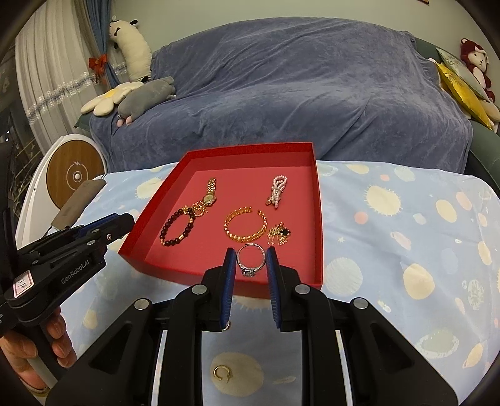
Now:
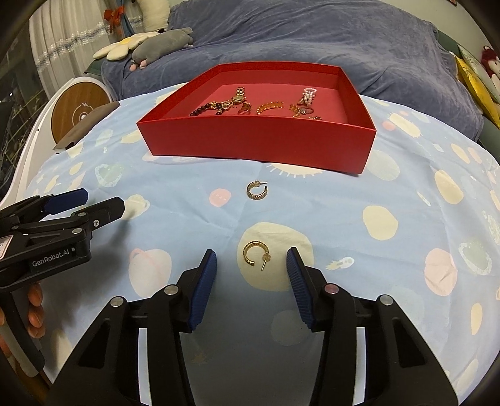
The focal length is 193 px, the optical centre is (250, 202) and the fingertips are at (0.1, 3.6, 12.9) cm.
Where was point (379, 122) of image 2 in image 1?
[351, 217]
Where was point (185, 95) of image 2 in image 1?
[157, 204]
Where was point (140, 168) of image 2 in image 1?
[130, 284]
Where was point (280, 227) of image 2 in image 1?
[240, 355]
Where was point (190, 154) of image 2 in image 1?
[167, 279]
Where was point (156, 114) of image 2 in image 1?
[131, 241]
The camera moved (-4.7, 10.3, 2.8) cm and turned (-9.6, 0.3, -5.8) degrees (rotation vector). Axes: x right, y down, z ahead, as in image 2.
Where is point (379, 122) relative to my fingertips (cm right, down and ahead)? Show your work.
Same point in image 1: (351, 217)
Lens distortion: too large to triangulate
Depth by eye ≈ 21.2 cm
Right of the camera ≈ 18.4 cm
Down from the camera ≈ -11.4 cm
From the fingertips = (right, down, depth) - fingertips = (18.4, -11.4, 21.2) - (0.1, 3.6, 12.9) = (18.3, -15.0, 8.3) cm
Between the fingers? no
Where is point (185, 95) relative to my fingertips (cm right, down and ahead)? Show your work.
Same point in image 1: (157, 204)
Lens distortion: too large to triangulate
Depth by eye ≈ 25.1 cm
Right of the camera ≈ -9.9 cm
Down from the camera ≈ -16.5 cm
From the fingertips = (right, down, depth) - fingertips = (-9.9, -16.5, 25.1) - (0.1, 3.6, 12.9) = (-10.0, -20.1, 12.2) cm
Between the fingers? no
